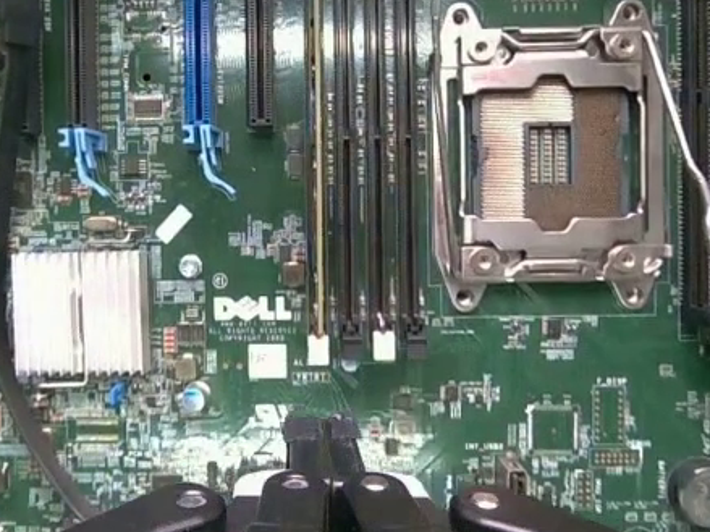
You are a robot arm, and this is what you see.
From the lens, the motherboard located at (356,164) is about 21.5cm away.
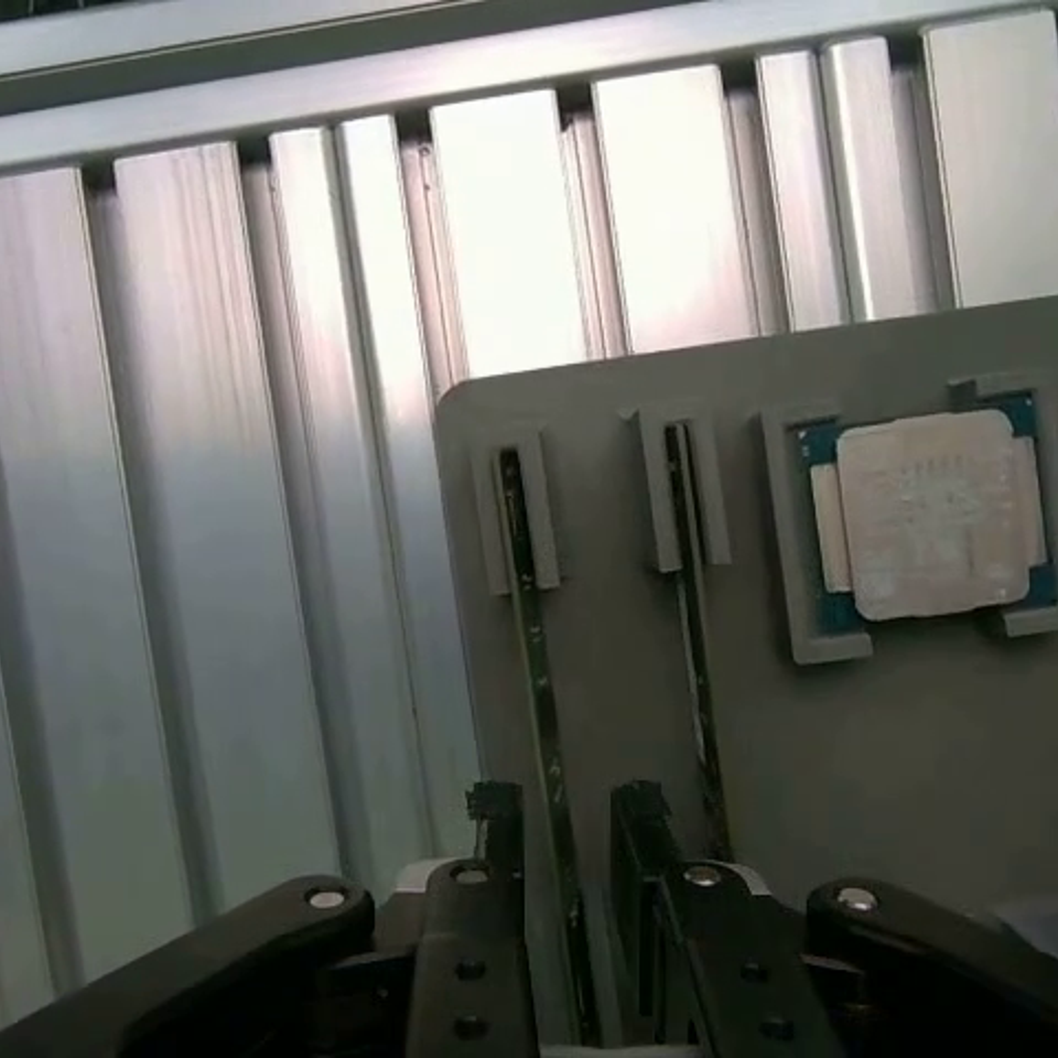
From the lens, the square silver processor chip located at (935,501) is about 18.8cm away.
